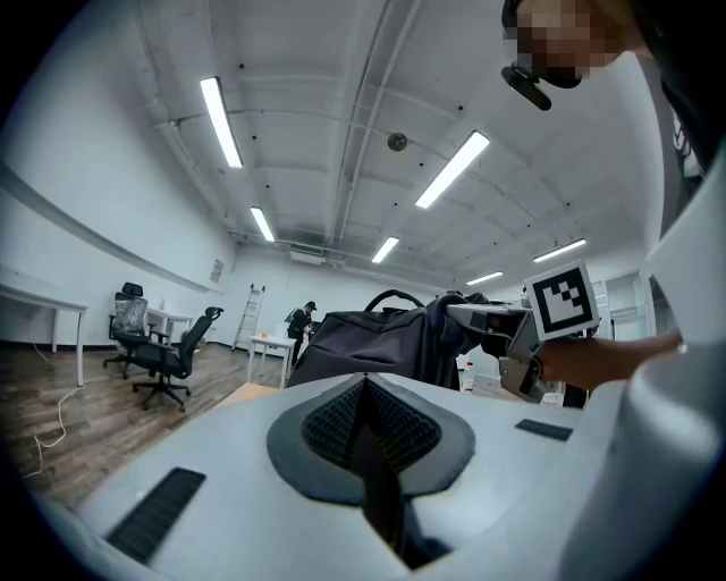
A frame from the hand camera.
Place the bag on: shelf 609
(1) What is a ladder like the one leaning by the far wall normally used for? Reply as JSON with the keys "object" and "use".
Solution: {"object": "ladder", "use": "climbing up to reach high places"}
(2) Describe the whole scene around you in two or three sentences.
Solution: A dark bag with a top handle sits just beyond your gripper, and another device with a black-and-white square marker is beside it on the right. The room behind is white with long ceiling lights, a wood-look floor, black office chairs and white tables. A person in dark clothes and a cap stands in the background near a ladder.
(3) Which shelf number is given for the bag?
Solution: Shelf 609
(4) From the camera's point of view, is the point at x=372, y=160 or the point at x=454, y=330 farther away?
Solution: point at x=372, y=160
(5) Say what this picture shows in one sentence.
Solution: It shows a gripper's view of a dark bag in a bright white room with office chairs, tables and a person in the background.
(6) ok so the point at x=361, y=150 and the point at x=432, y=235, which one is further away from the camera in this shot
Solution: point at x=432, y=235
